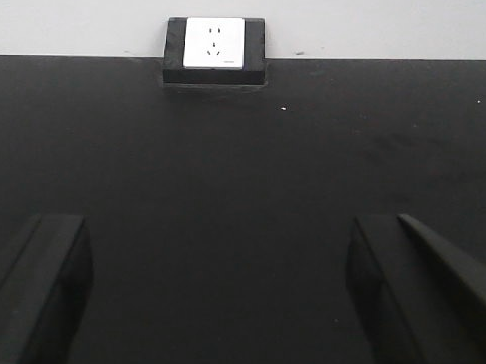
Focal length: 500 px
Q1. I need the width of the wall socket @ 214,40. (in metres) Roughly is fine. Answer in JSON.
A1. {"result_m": 0.09}

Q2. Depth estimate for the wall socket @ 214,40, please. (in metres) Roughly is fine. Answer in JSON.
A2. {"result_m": 0.73}

